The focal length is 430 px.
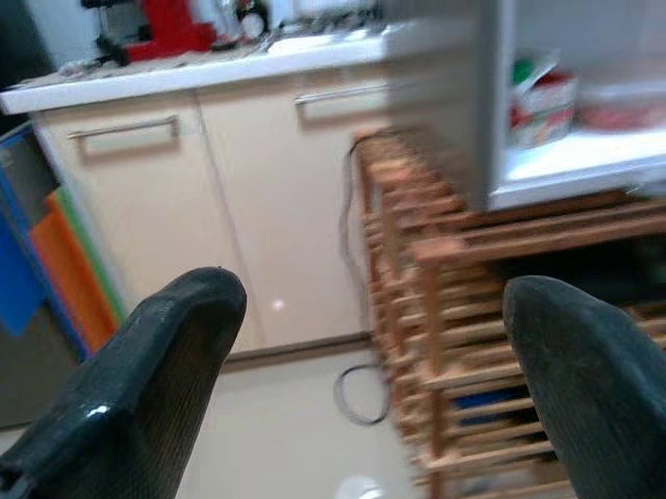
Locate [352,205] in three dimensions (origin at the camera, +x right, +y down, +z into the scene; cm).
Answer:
(3.1, -9.5, 93.0)

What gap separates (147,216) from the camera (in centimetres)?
90.7

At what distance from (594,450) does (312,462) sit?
945mm

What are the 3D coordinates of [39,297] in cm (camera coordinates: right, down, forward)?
(-62.3, 10.3, 88.1)

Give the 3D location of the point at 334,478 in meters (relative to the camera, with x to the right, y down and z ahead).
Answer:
(-0.007, 0.475, 0.874)

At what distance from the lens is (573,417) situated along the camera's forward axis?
0.07 m

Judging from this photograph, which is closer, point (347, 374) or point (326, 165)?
point (326, 165)

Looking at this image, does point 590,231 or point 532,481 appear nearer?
point 590,231

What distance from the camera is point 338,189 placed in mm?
911

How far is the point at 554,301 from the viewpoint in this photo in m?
0.08

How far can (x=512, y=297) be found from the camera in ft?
0.32

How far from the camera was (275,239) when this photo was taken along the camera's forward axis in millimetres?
953

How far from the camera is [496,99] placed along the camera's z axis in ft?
1.40

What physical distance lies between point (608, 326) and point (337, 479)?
92.8 centimetres

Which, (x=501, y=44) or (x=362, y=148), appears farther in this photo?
(x=362, y=148)

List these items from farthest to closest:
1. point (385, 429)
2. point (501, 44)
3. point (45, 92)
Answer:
point (385, 429) > point (45, 92) > point (501, 44)

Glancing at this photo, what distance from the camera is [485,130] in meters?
0.44

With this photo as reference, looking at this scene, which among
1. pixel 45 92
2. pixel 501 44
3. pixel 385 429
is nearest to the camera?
pixel 501 44

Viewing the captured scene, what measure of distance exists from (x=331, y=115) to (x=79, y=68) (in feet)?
1.72

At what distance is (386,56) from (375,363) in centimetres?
73.4

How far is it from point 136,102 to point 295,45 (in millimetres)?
322

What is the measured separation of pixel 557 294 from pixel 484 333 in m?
0.55

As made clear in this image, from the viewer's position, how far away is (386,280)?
28.98 inches
